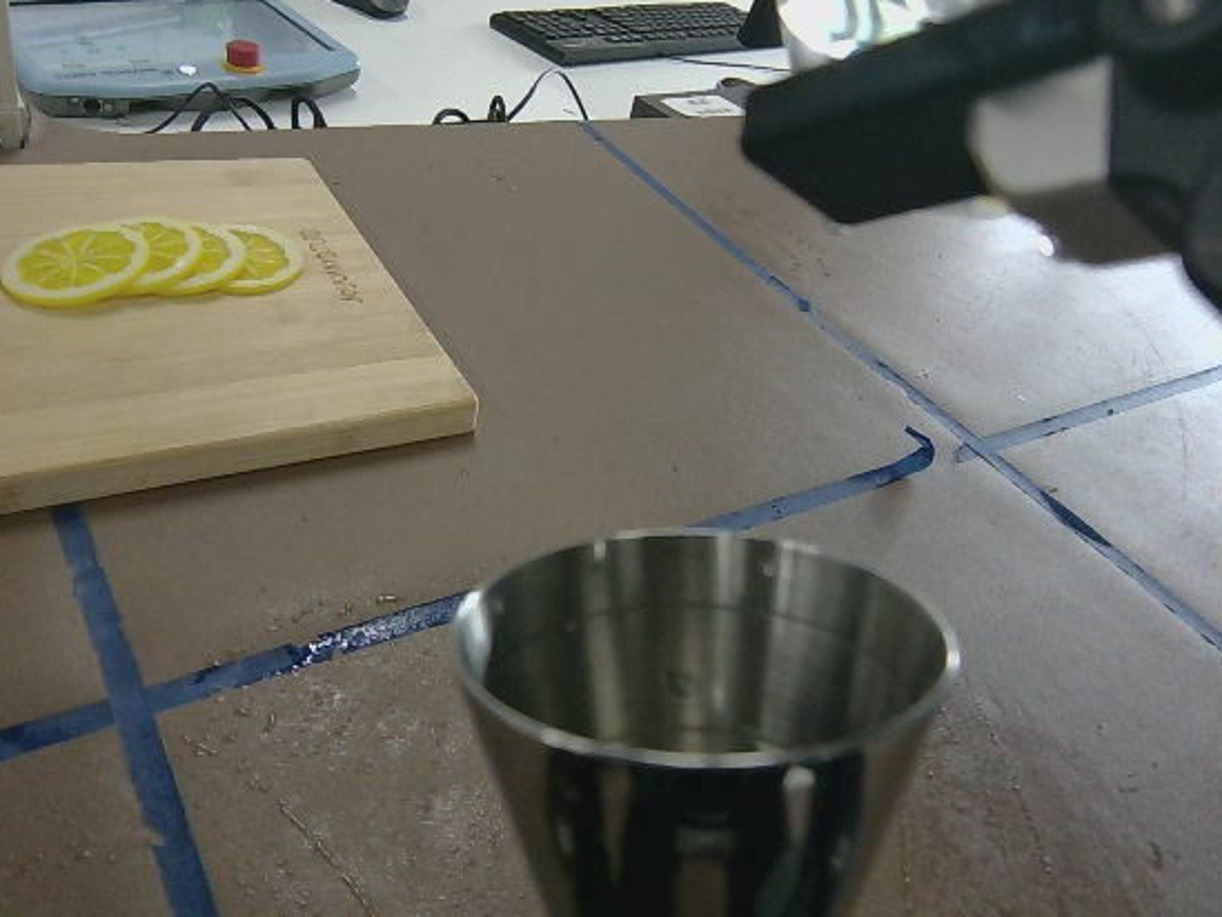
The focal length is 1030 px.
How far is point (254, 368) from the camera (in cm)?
41.9
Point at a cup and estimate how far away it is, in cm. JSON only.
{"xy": [706, 706], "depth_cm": 13.6}
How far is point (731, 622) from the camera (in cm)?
13.7
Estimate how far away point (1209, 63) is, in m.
0.107
